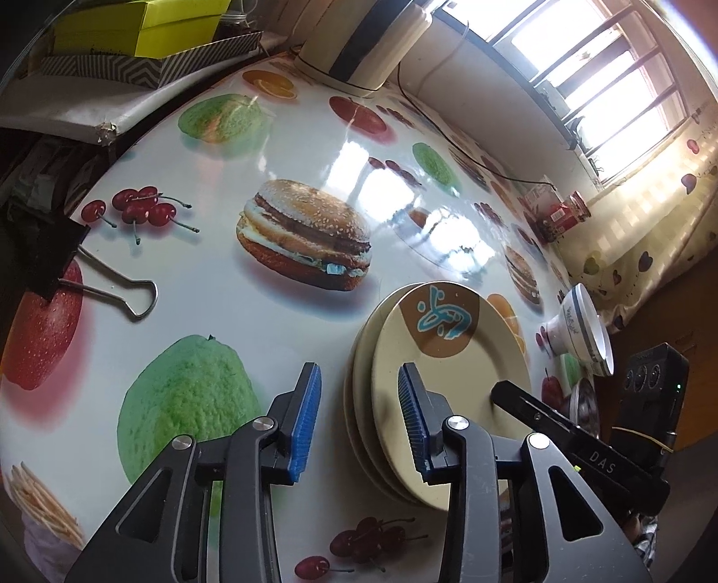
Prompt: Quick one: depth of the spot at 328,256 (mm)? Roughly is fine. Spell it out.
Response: one hundred seventy-eight millimetres

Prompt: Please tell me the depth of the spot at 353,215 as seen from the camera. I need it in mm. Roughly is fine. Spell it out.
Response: two hundred four millimetres

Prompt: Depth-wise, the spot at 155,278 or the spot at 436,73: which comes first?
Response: the spot at 155,278

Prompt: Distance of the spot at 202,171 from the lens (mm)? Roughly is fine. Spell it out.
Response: one hundred fifty-three millimetres

